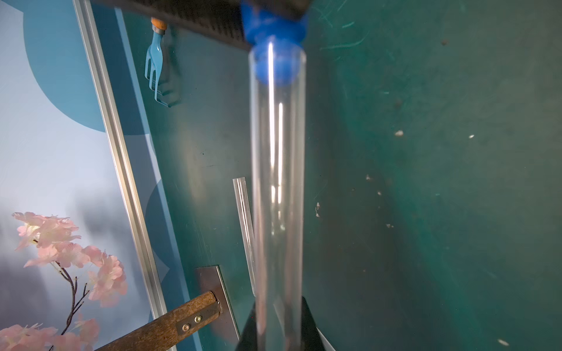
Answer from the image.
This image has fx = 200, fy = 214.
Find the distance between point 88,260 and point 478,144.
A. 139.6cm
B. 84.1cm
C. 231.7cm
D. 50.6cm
D
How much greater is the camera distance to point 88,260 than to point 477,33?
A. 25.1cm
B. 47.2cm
A
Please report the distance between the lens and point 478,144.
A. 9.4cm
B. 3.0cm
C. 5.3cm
A
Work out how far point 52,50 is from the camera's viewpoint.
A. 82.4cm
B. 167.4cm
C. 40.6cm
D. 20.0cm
C
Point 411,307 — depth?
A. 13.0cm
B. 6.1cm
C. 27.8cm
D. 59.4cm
A
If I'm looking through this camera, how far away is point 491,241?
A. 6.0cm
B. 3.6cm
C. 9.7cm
C
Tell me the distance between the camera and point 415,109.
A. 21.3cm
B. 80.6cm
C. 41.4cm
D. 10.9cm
D
